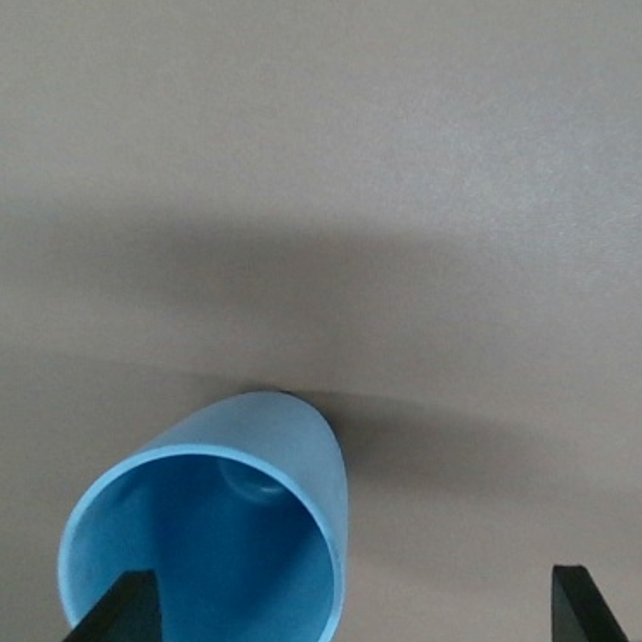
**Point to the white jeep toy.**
not in the image

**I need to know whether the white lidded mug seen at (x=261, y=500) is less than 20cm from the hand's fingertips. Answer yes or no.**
white lidded mug not found

